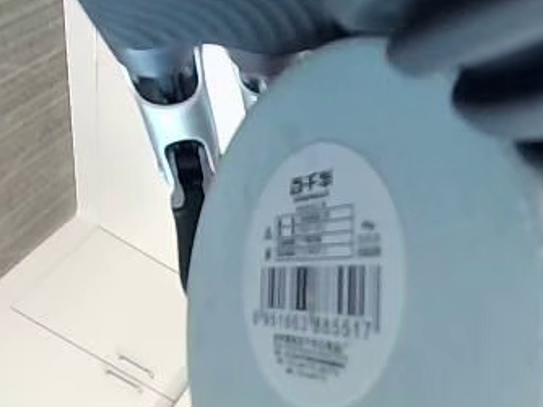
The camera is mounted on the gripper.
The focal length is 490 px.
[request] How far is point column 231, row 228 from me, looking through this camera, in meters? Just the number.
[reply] 0.10
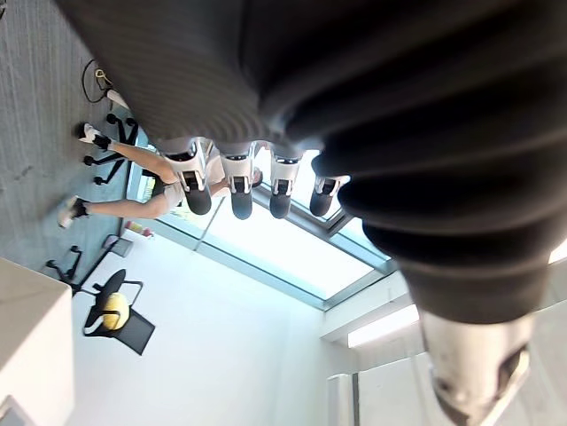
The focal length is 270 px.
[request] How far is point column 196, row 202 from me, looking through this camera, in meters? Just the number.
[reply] 0.16
